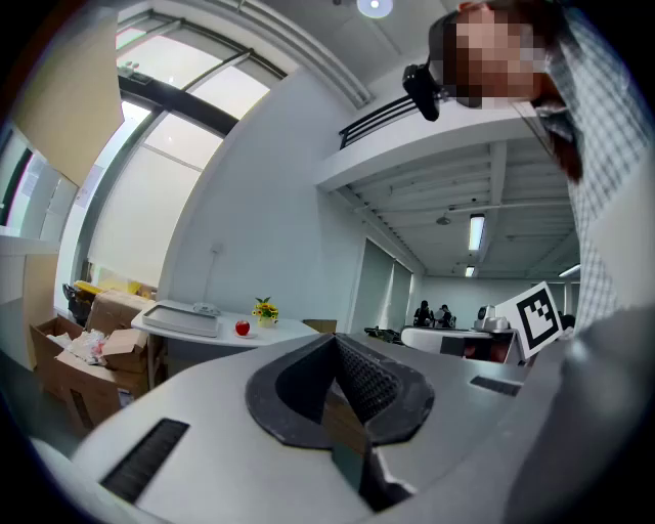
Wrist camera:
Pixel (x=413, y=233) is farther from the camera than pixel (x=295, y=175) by 5 ft.
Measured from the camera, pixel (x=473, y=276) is 12 ft away.
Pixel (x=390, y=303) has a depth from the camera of 13 ft.
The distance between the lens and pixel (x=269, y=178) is 5 ft.
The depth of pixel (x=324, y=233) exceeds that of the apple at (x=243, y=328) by 4 ft.
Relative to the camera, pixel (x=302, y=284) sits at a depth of 6 ft.
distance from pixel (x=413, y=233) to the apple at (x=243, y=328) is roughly 11 ft
